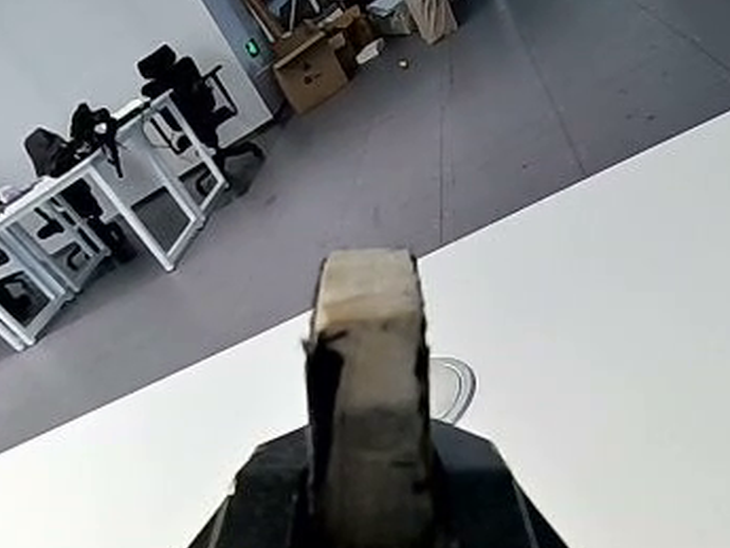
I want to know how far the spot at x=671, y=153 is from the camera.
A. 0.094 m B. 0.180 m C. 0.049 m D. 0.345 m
D. 0.345 m
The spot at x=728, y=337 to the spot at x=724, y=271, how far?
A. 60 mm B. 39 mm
B. 39 mm
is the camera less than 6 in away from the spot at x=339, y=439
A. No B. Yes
B. Yes
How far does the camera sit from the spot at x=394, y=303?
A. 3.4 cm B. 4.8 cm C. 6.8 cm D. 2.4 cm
C. 6.8 cm
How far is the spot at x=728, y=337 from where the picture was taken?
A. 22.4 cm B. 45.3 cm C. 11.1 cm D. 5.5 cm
A. 22.4 cm
